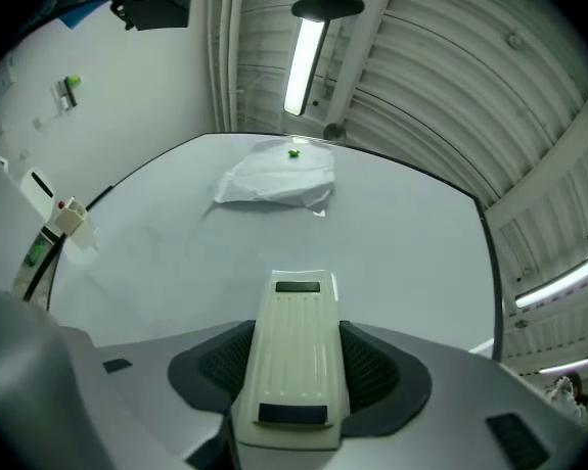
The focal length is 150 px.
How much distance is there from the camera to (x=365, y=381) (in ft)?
0.20

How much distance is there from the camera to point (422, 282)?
13.0cm

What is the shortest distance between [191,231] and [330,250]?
0.617ft

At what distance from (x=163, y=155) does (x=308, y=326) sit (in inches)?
36.66

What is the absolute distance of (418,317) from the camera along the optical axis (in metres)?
0.11

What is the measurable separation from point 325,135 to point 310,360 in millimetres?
1423

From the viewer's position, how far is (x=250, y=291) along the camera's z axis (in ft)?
0.45

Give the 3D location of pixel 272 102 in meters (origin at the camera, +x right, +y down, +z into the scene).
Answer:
(-0.271, -1.649, 1.600)

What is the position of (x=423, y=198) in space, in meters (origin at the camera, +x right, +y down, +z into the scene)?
(0.234, -0.069, 0.228)

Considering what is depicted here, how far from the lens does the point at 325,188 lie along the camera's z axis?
0.23 m

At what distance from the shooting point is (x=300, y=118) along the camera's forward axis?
1.44 metres

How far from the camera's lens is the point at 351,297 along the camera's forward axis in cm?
12.8

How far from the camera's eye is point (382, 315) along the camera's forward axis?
0.11 meters

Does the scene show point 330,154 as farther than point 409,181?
Yes

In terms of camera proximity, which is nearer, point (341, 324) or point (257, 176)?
point (341, 324)

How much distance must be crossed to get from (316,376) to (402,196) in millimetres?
279

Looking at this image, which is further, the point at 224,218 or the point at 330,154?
the point at 330,154

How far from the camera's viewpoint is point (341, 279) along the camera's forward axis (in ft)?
0.46

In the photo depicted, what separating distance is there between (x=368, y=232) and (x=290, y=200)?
0.372ft

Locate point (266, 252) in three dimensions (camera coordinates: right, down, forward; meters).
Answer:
(-0.030, 0.019, 0.166)

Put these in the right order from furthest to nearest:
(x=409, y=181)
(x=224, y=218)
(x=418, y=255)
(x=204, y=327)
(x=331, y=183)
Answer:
(x=409, y=181) > (x=331, y=183) > (x=224, y=218) > (x=418, y=255) > (x=204, y=327)

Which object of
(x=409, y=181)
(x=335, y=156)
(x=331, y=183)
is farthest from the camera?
(x=335, y=156)

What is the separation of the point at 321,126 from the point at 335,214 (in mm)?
1506
